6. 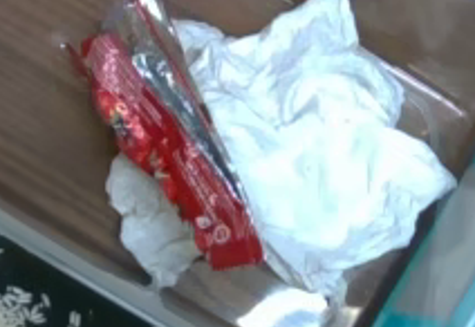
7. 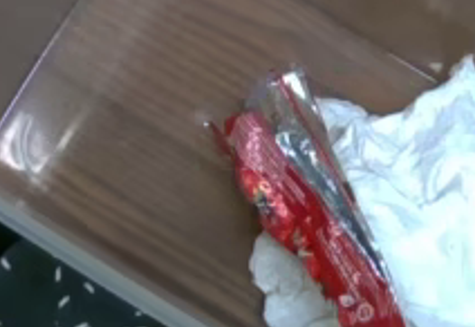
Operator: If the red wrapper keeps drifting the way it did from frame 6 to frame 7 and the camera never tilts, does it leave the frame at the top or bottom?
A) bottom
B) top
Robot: A)
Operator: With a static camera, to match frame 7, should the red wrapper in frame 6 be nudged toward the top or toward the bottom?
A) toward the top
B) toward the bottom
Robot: B)
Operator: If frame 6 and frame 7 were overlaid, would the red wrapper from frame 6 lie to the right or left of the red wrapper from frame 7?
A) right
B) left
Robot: B)
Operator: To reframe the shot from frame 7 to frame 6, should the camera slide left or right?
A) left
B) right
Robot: B)
